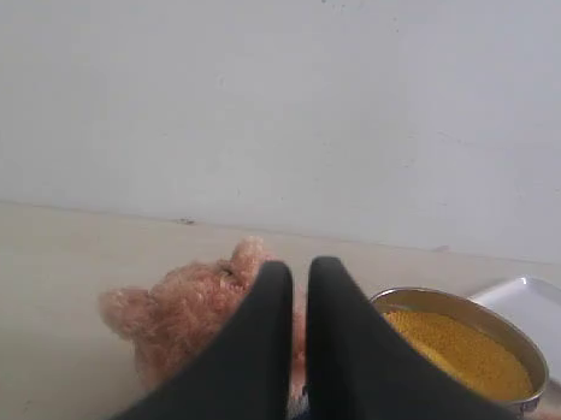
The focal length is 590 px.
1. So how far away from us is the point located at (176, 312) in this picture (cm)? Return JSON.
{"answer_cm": 33.3}
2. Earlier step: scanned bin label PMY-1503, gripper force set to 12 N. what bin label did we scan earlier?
The scanned bin label was PMY-1503.
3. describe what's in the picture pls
Dark gripper fingers reach over a pale surface with a fluffy pinkish-orange object, a round metal pan with something yellow in it and a white tray-like item, in front of a plain white wall.
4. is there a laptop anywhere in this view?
No, there's no laptop in view.
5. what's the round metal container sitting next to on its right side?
It's next to a white tray-like object.
